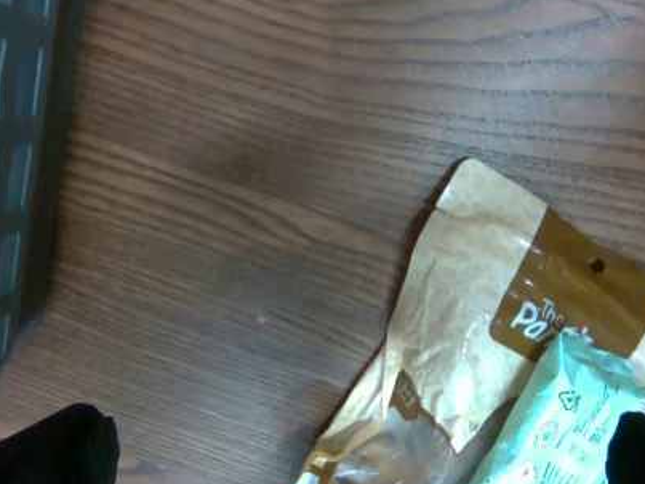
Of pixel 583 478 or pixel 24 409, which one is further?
pixel 24 409

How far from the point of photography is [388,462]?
23.5cm

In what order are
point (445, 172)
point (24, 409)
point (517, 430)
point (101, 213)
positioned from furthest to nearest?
point (24, 409) > point (101, 213) > point (445, 172) > point (517, 430)

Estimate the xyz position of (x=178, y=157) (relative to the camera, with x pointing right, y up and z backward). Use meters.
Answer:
(-0.067, 0.039, -0.249)

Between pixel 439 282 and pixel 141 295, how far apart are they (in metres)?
0.15

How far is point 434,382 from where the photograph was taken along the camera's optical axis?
220mm

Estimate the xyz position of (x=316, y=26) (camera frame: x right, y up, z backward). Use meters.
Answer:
(-0.002, 0.094, -0.230)

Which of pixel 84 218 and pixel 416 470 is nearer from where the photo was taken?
pixel 416 470

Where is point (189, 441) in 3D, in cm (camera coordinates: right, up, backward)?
(-7.1, -10.7, -28.0)

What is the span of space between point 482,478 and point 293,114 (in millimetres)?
176

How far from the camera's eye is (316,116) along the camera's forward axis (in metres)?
0.24

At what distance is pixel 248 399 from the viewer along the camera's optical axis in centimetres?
27.1

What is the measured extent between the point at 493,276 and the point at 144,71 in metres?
0.18

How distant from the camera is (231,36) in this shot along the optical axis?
23.5 cm

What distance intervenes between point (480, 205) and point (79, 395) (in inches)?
8.99

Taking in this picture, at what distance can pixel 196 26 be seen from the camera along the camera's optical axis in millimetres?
236

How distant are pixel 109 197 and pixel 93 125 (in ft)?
0.11

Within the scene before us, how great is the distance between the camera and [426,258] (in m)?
0.22

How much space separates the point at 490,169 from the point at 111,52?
0.18 m

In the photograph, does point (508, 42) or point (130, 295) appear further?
point (130, 295)

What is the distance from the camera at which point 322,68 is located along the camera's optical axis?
23.3 centimetres

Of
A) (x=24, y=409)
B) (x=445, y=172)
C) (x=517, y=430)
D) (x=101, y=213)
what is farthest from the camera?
(x=24, y=409)

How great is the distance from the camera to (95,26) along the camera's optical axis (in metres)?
0.24
